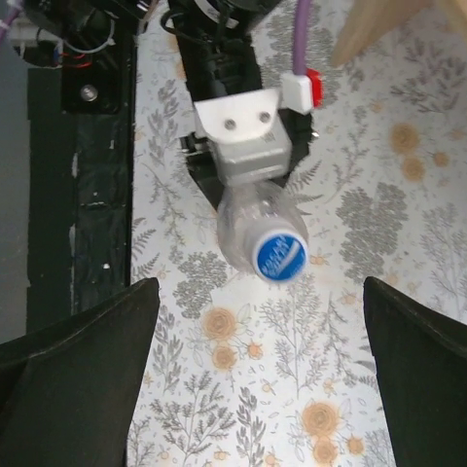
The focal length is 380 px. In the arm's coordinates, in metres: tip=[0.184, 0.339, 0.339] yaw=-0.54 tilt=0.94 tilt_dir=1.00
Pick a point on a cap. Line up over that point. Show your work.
Cap: pixel (281, 254)
Going straight down, the gripper lands at: (257, 281)
Error right in the image ≈ 0.012 m
Error up in the image ≈ 0.013 m
Image right, in the arm's axes = (cos(yaw), sin(yaw)) = (cos(-0.54), sin(-0.54)) = (0.858, -0.514)
Image up, in the arm's axes = (-sin(yaw), cos(yaw)) = (0.514, 0.858)
Move = error right * image right + error up * image up = 0.012 * (0.858, -0.514) + 0.013 * (0.514, 0.858) = (0.017, 0.005) m
New position = tip + move = (0.184, 0.339) + (0.017, 0.005) = (0.201, 0.344) m
Length of the move = sqrt(0.017^2 + 0.005^2) = 0.018 m
Already lined up (within 0.02 m)? 0.018 < 0.02, so yes
